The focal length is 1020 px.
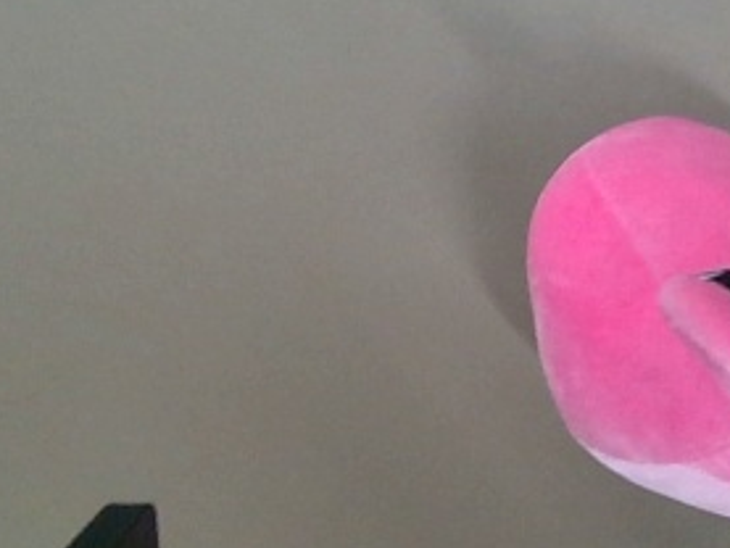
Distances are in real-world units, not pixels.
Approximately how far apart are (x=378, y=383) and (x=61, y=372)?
0.575 ft

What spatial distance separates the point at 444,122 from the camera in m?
0.488

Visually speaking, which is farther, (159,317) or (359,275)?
(159,317)

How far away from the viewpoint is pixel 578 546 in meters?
0.524

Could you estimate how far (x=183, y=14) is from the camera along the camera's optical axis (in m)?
0.513

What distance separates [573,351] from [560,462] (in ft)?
0.424

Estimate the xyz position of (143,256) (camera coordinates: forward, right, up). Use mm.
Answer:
(552, -112, 10)

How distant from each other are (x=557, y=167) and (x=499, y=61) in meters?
0.057

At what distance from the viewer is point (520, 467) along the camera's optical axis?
1.713ft

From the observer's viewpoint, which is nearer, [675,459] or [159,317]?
[675,459]

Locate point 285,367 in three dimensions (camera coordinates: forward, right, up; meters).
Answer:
(0.545, -0.039, -0.047)

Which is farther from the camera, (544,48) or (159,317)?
(159,317)

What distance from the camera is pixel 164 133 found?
53.1 centimetres

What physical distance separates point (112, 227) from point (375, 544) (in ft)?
0.705

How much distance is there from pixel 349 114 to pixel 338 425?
0.162m

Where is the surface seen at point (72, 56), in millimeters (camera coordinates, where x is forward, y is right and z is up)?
(536, -146, 111)

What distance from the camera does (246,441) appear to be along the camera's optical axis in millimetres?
562

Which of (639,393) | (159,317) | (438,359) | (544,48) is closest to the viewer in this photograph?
(639,393)

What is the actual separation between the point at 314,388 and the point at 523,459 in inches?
4.45

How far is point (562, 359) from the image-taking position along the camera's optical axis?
41.2 centimetres

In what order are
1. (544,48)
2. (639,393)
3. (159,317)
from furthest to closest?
(159,317) → (544,48) → (639,393)

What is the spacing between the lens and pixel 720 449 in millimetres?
363

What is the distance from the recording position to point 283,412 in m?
0.552
